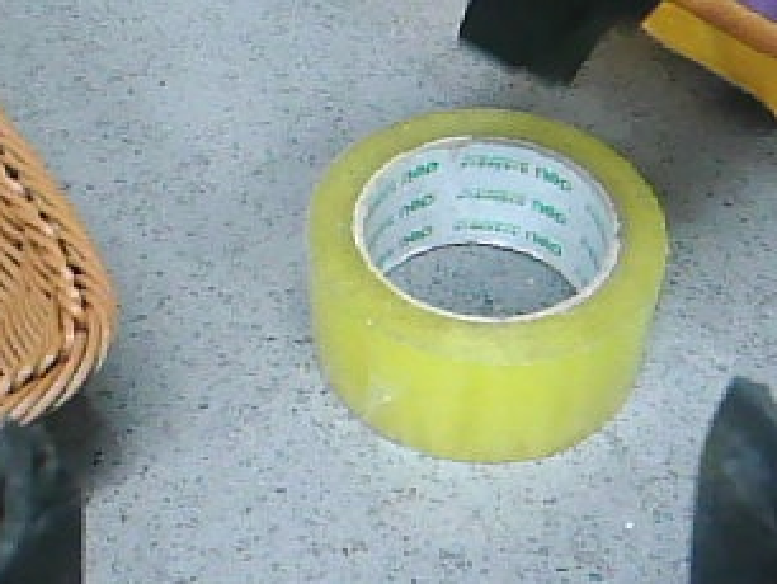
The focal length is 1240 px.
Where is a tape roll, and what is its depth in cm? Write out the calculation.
Pixel: (448, 382)
Edge pixels: (311, 285), (658, 285)
Span in the image = 658 - 311 = 347 px
Real span: about 10.2 cm
Depth = focal length * real span / span in the image = 1240 * 10.2 / 347 = 36.4 cm
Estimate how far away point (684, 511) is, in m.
0.365
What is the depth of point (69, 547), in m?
0.103
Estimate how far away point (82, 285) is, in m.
0.332
